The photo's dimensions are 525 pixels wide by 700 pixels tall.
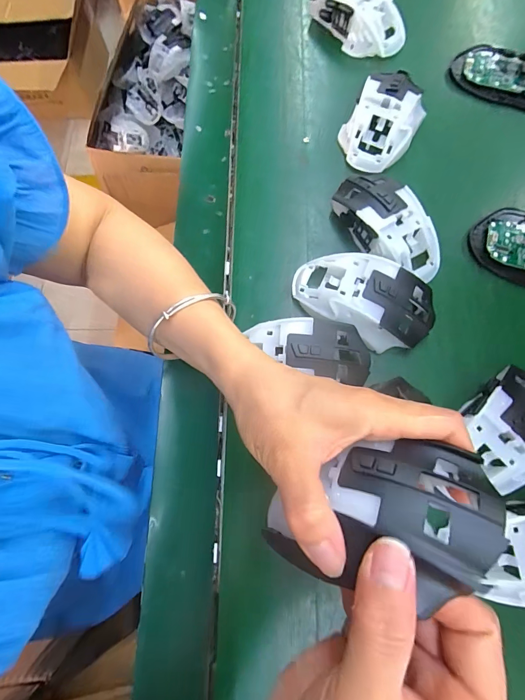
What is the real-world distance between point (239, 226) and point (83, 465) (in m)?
0.24

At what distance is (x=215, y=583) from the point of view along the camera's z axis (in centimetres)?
25.3

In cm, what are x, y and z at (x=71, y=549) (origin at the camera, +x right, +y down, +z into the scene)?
(-12.2, 12.7, 22.0)

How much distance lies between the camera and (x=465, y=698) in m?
0.12

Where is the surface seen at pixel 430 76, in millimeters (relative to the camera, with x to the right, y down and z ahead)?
(185, -300, 380)

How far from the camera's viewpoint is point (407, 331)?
276 mm

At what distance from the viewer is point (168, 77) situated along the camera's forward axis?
756mm

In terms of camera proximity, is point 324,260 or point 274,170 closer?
point 324,260

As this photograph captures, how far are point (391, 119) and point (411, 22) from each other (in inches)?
7.19

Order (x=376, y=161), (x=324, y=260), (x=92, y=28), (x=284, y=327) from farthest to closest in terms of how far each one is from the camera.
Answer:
(x=92, y=28)
(x=376, y=161)
(x=324, y=260)
(x=284, y=327)

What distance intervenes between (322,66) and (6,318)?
1.356ft

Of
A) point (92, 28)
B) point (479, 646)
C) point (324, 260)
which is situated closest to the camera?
point (479, 646)

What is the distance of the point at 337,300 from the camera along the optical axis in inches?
10.81

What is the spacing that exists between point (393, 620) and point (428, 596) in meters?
0.02

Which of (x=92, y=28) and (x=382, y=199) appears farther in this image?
(x=92, y=28)

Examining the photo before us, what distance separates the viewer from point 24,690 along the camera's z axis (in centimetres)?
33.5

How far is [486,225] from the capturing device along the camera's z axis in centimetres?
31.3

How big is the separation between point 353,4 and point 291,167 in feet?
0.60

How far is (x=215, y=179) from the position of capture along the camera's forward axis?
34.1 cm

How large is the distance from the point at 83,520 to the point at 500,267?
0.38m

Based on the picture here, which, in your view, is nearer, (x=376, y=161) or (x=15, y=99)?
(x=15, y=99)

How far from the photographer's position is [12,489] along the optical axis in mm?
190

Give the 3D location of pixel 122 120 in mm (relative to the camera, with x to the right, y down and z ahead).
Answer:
(-310, -510, 767)
